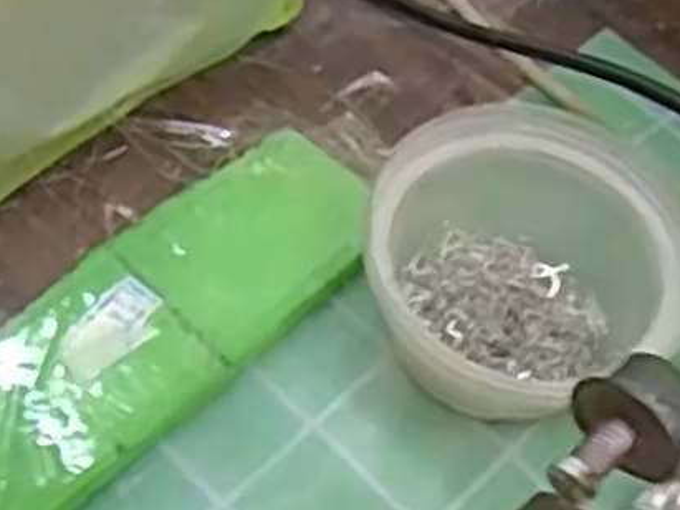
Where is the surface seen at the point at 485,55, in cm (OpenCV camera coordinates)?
(5.6, -7.7, 45.3)

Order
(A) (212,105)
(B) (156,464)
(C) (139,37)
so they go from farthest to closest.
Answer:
1. (A) (212,105)
2. (C) (139,37)
3. (B) (156,464)

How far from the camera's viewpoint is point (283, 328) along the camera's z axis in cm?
36.6

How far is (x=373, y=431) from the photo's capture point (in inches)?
14.11

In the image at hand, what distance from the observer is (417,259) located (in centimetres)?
37.7

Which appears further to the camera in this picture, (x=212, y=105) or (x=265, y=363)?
(x=212, y=105)

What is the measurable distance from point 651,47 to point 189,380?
0.790 feet

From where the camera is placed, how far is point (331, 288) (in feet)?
1.240

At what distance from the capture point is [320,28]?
0.451 metres

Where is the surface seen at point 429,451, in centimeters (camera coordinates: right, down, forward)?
(2.8, 6.1, 35.6)

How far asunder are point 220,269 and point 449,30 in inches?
6.00

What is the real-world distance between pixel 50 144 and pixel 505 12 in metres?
0.194

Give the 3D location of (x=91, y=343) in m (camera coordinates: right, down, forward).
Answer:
(-0.075, 0.027, 0.348)

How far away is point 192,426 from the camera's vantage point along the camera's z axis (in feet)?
1.127

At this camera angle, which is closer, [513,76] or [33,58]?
[33,58]

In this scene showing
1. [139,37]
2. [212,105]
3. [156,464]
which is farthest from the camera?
[212,105]

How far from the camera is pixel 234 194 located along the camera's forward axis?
15.26 inches

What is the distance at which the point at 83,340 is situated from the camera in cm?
34.7

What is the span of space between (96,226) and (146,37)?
2.58 inches

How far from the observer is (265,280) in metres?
0.368

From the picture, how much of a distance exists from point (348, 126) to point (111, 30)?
0.096 m

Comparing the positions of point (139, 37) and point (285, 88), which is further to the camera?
point (285, 88)
